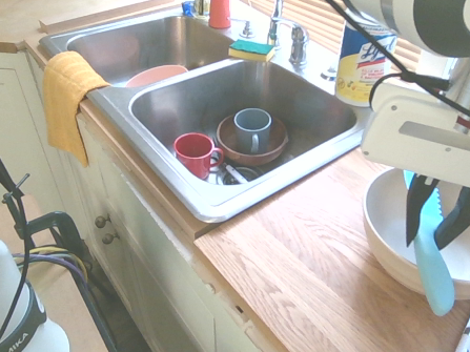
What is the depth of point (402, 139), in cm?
40.2
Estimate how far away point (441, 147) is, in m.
0.394
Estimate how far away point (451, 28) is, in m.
0.280
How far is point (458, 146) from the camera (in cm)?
38.8
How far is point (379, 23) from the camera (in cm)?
35.9
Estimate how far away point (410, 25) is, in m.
0.295
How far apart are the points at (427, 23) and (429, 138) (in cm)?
14.4
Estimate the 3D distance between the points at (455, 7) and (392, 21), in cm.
5.3
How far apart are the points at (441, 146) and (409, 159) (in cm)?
3.1
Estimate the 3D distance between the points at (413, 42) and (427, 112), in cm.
9.8
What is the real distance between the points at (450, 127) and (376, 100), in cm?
7.0
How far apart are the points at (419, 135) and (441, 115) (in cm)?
2.7
